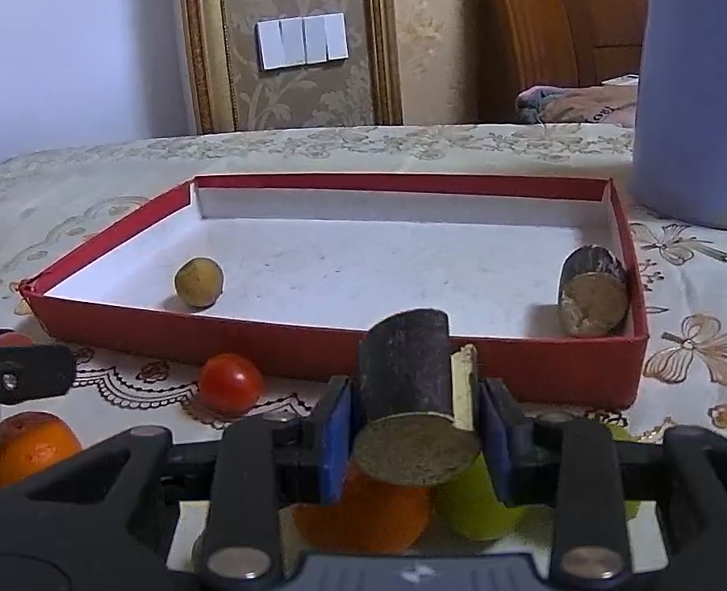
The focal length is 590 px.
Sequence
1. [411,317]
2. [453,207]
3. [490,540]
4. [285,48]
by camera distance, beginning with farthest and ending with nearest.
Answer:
[285,48] > [453,207] > [490,540] > [411,317]

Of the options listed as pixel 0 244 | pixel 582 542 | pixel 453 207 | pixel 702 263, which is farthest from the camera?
pixel 0 244

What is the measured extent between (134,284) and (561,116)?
95.8 cm

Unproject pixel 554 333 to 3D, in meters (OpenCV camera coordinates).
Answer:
(0.092, 0.019, 0.281)

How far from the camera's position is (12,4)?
2.791 ft

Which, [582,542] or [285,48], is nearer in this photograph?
[582,542]

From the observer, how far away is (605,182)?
36.7cm

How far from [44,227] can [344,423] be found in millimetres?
503

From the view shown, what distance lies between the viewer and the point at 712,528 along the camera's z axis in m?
0.057

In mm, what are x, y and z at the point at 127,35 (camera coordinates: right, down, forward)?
(-450, -471, 988)

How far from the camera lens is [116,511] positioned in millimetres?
68

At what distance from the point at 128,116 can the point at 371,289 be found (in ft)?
2.961

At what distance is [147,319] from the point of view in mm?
279

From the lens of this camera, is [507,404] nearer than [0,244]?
Yes

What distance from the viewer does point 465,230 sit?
1.300ft

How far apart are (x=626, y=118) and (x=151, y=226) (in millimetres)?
905

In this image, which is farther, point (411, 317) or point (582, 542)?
point (411, 317)

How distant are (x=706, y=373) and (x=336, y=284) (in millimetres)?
208

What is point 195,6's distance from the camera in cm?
93.2

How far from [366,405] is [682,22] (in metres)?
0.374

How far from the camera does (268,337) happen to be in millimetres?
259

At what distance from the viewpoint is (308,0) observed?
103.1 centimetres

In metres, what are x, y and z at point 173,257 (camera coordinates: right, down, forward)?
(-0.136, -0.026, 0.415)
